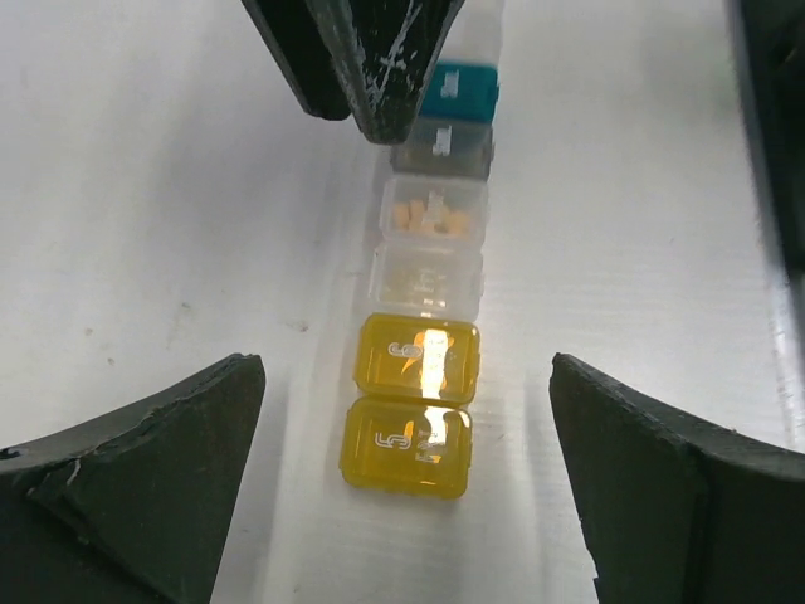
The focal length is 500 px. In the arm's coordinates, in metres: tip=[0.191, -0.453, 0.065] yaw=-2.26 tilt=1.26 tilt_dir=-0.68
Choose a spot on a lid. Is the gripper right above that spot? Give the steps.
Lid: pixel (411, 357)
Where the gripper would land: (405, 379)
Offset right in the picture ≈ 0.001 m
Offset up in the picture ≈ 0.008 m
Picture right, in the arm's axes = (cos(yaw), sin(yaw)) = (cos(-2.26), sin(-2.26)) = (-0.636, -0.772)
Picture up, in the arm's axes = (-sin(yaw), cos(yaw)) = (0.772, -0.636)
Move = offset right × picture right + offset up × picture up = 0.001 × (-0.636, -0.772) + 0.008 × (0.772, -0.636) = (0.006, -0.006) m
New position = tip + move = (0.191, -0.453) + (0.006, -0.006) = (0.197, -0.459) m
Distance to move = √(0.006² + (-0.006)²) = 0.008 m
Lined up (within 0.02 m)? 0.008 < 0.02, so yes
